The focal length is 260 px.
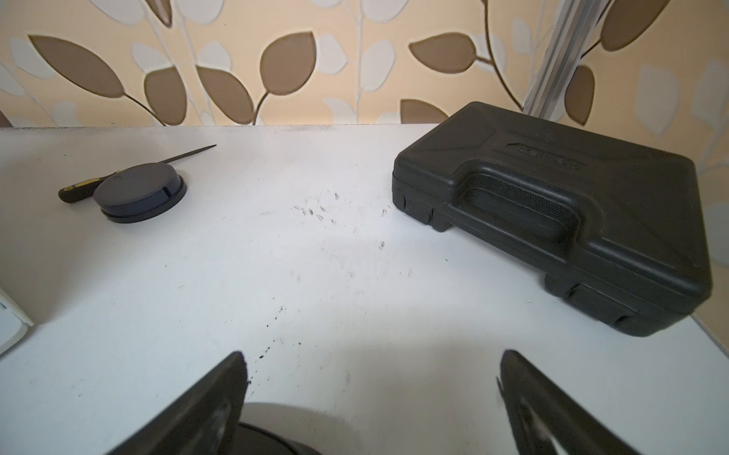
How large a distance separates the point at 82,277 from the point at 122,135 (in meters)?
0.33

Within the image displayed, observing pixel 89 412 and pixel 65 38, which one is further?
pixel 65 38

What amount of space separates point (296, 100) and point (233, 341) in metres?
0.38

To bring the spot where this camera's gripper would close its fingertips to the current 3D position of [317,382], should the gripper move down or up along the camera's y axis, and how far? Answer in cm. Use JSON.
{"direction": "down", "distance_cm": 4.8}

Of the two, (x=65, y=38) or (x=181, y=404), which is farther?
(x=65, y=38)

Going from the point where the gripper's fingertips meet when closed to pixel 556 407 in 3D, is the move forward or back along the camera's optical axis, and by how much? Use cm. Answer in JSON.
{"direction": "back", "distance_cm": 2.7}

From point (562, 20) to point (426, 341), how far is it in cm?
46.1

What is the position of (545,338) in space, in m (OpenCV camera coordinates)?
(0.137, 0.080, 0.194)

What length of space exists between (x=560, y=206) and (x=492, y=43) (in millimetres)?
310

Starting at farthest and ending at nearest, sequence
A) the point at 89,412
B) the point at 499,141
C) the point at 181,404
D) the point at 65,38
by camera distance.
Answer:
the point at 65,38
the point at 499,141
the point at 89,412
the point at 181,404

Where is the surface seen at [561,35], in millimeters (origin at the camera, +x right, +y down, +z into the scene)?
(287, -261, 374)

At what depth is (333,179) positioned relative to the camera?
339 mm

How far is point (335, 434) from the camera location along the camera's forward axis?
15.4 centimetres

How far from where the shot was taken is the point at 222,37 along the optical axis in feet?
1.28

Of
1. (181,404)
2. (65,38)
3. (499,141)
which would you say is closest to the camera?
(181,404)

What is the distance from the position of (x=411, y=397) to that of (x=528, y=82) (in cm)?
47.8

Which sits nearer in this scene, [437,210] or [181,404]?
[181,404]

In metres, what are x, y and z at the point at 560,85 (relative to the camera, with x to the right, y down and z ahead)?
(0.312, -0.210, 0.408)

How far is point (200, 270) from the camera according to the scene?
23.6 centimetres

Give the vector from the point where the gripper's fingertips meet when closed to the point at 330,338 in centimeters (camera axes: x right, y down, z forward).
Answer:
(-2.7, 2.9, 9.9)

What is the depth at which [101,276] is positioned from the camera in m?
0.23

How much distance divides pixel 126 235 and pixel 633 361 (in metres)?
0.46

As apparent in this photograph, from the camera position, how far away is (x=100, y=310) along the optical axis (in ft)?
0.68

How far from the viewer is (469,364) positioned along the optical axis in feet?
0.60

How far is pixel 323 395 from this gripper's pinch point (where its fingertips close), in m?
0.10

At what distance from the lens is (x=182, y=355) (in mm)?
185

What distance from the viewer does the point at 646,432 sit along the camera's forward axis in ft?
0.51
